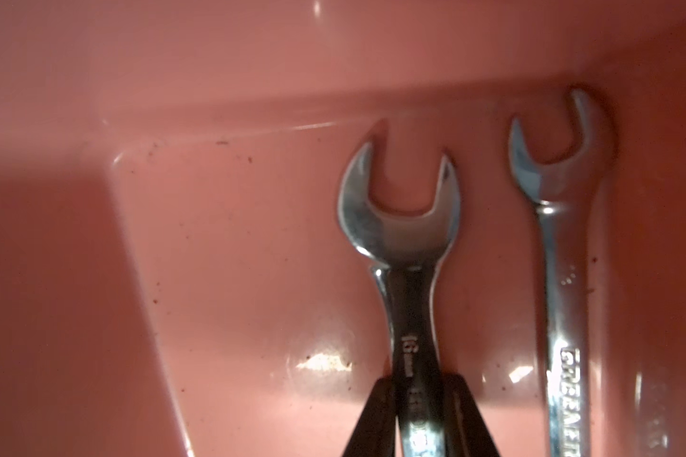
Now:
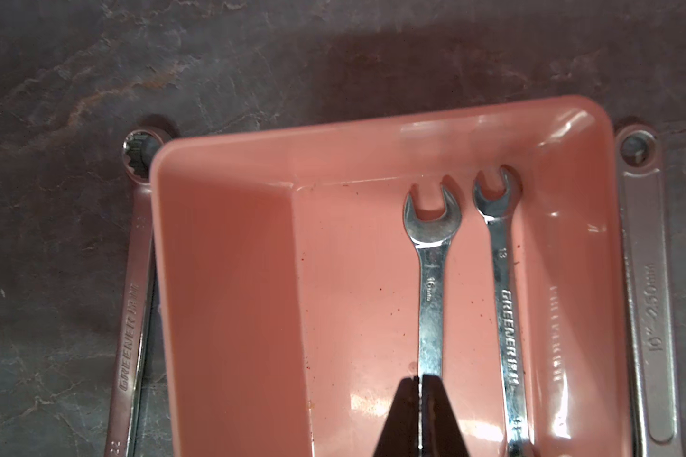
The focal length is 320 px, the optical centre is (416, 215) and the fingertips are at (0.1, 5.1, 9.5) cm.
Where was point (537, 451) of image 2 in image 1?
out of view
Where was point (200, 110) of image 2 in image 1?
out of view
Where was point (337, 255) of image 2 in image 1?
[219, 291]
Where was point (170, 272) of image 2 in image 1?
out of view
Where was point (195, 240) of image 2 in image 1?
out of view
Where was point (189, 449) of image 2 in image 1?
out of view
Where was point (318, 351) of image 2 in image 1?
[215, 456]
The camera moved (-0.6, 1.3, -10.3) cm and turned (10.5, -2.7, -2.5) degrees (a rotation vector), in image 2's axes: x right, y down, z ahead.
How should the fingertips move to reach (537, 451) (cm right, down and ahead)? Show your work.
Same point in image 1: out of view, so can't triangulate
Estimated depth ≈ 18.6 cm
Right of the camera ≈ 7.1 cm
Down from the camera ≈ 12.9 cm
From the fingertips = (right, down, depth) - fingertips = (7.1, 12.9, 18.6) - (0.1, 5.1, 9.5) = (7.0, 7.8, 9.1) cm
Between the fingers? no
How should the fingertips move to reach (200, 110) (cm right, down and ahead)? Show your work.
Same point in image 1: out of view, so can't triangulate
Estimated depth ≈ 20.5 cm
Right of the camera ≈ -13.9 cm
Down from the camera ≈ -6.3 cm
From the fingertips = (right, down, depth) - fingertips = (-13.9, -6.3, 20.5) - (0.1, 5.1, 9.5) = (-14.0, -11.4, 11.0) cm
Between the fingers? no
